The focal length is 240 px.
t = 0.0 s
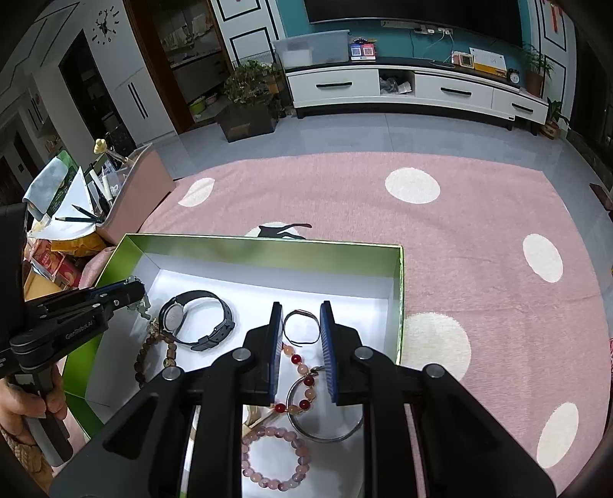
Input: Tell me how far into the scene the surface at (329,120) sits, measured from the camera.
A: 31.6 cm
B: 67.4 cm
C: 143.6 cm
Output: C
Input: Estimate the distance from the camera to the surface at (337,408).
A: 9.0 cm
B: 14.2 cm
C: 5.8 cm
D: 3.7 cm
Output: B
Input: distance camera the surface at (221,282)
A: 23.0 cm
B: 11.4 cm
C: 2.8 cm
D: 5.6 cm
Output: A
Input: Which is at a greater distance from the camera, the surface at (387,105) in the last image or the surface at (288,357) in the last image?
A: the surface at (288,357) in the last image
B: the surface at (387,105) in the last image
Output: B
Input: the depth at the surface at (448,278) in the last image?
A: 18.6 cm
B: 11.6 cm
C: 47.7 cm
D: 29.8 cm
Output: A
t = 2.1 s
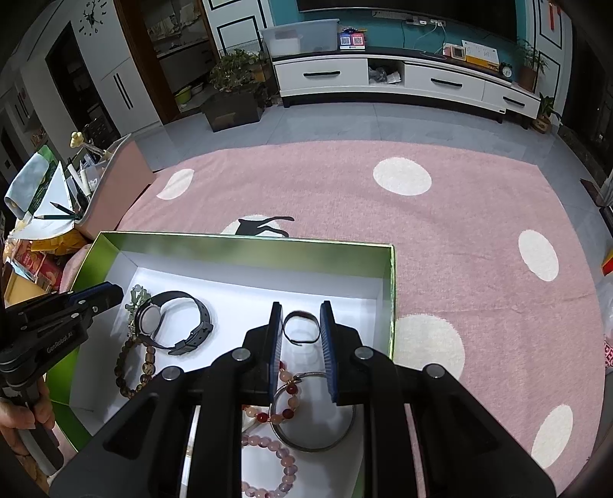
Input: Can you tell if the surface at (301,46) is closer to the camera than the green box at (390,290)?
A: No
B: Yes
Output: A
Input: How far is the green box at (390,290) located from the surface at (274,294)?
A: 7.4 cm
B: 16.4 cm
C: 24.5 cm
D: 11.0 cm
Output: D
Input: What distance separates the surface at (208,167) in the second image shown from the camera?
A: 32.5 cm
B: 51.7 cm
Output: A
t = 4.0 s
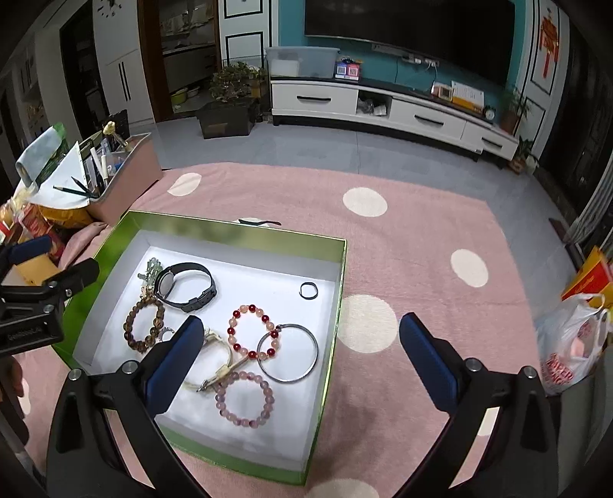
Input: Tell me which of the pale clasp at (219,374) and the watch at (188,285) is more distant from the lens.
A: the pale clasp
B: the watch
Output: B
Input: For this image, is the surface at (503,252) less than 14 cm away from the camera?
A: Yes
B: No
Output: B
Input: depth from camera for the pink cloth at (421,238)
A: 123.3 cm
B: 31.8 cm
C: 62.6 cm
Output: B
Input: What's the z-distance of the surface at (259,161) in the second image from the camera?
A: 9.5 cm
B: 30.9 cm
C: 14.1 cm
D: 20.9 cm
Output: B
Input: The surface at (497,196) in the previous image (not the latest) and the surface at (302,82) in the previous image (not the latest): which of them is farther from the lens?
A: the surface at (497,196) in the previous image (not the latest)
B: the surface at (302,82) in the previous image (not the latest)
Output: B
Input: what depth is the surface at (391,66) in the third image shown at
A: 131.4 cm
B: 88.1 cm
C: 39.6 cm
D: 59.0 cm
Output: A
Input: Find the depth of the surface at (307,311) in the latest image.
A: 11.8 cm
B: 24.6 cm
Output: B
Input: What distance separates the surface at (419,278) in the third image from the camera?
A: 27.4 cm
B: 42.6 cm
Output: A
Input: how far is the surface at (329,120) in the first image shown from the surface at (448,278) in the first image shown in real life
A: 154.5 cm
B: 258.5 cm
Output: A
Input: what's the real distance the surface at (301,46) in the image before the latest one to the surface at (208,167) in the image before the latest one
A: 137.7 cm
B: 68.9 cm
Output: A
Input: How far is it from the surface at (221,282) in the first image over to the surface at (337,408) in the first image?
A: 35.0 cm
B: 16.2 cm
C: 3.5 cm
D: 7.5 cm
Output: B
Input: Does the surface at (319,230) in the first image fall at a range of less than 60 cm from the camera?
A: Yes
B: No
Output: A
